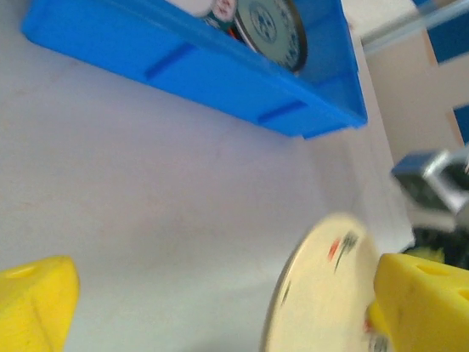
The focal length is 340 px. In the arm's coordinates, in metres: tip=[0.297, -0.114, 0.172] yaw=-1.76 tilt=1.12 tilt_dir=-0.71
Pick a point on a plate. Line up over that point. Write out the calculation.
Plate: pixel (322, 292)
Where the gripper would land: (36, 291)
Offset right in the image ≈ 0.115 m
Offset up in the image ≈ -0.001 m
Image right, in the arm's axes = (cos(yaw), sin(yaw)) = (cos(-1.76), sin(-1.76)) = (-0.188, -0.982)
Image up, in the arm's axes = (-sin(yaw), cos(yaw)) = (0.982, -0.188)
Move = offset right · image right + offset up · image up = 0.115 · (-0.188, -0.982) + (-0.001) · (0.982, -0.188) = (-0.023, -0.113) m
Target = tip + move = (0.297, -0.114) + (-0.023, -0.113) = (0.274, -0.227) m
Length of the move = √((-0.023)² + (-0.113)²) = 0.115 m
Lined up before moving (within 0.02 m)? 0.115 ≥ 0.02, so no
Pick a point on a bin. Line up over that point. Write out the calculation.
Bin: pixel (203, 71)
Where the gripper would land: (36, 291)
Offset right in the image ≈ 0.075 m
Offset up in the image ≈ 0.166 m
Image right, in the arm's axes = (cos(yaw), sin(yaw)) = (cos(-1.76), sin(-1.76)) = (-0.188, -0.982)
Image up, in the arm's axes = (-sin(yaw), cos(yaw)) = (0.982, -0.188)
Move = offset right · image right + offset up · image up = 0.075 · (-0.188, -0.982) + 0.166 · (0.982, -0.188) = (0.149, -0.105) m
Target = tip + move = (0.297, -0.114) + (0.149, -0.105) = (0.446, -0.219) m
Length of the move = √(0.149² + (-0.105)²) = 0.182 m
Lined up before moving (within 0.02 m)? 0.182 ≥ 0.02, so no
